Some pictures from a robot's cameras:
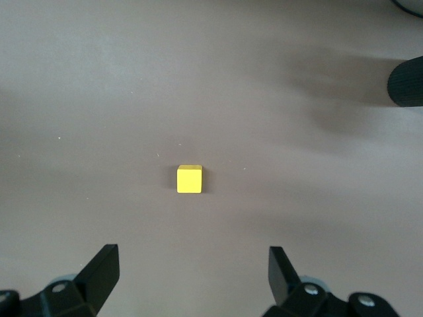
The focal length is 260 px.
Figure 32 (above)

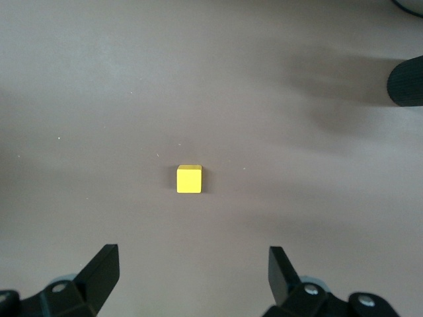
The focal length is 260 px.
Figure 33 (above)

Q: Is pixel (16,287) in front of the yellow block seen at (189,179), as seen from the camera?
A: No
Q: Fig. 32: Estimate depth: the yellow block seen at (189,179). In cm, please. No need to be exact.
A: The distance between the camera and the yellow block seen at (189,179) comes out to 52 cm.
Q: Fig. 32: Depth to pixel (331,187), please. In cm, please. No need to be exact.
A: The z-distance from the camera to pixel (331,187) is 57 cm.
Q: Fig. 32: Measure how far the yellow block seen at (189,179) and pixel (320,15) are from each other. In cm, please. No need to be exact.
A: Pixel (320,15) lies at a distance from the yellow block seen at (189,179) of about 42 cm.
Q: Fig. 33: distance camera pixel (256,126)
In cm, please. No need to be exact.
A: In camera coordinates, pixel (256,126) has a depth of 55 cm.
